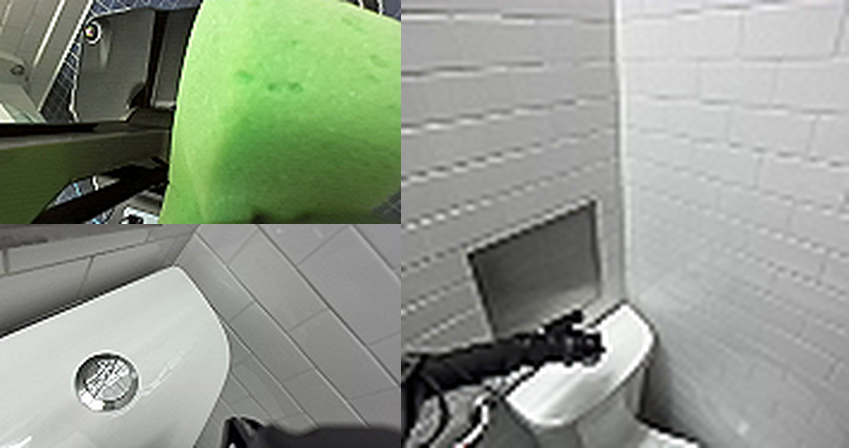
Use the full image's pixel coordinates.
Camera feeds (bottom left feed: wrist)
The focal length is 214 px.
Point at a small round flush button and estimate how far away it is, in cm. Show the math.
Location: (106, 382)
Edges: (107, 353), (107, 410)
Size in pixels = 410 - 353 = 57 px
Real size: about 5.8 cm
Depth = focal length * real size / size in pixels = 214 * 5.8 / 57 = 21.8 cm
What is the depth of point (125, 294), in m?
0.284
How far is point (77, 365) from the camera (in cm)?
20.5
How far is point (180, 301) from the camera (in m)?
0.333
